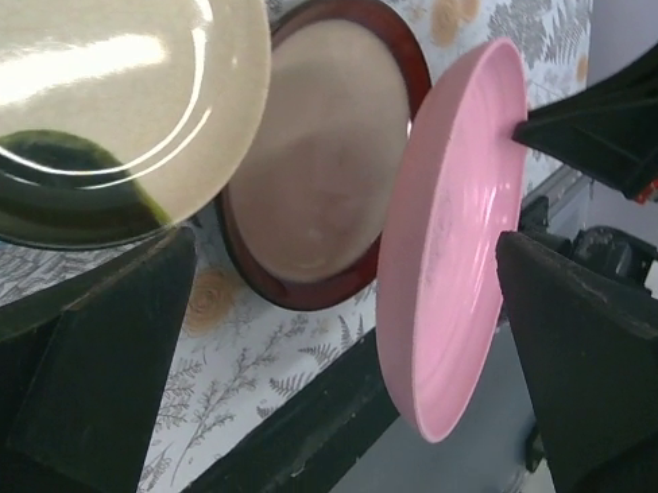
Q1. Project the fingertip-to-pink plate @ [457, 191] vector onto the approach axis: how long is it? Answer in m. Leave out the unit.
A1. 0.099

Q2. Am I, at my fingertips, closer than 0.1 metres to the dark round plate @ [364, 10]?
A2. No

Q3. How far do the fingertips need to slide left or right to match up with the pink plate @ [457, 191]? Answer in m. Leave out the unit. Use signs: + is right.
A3. +0.061

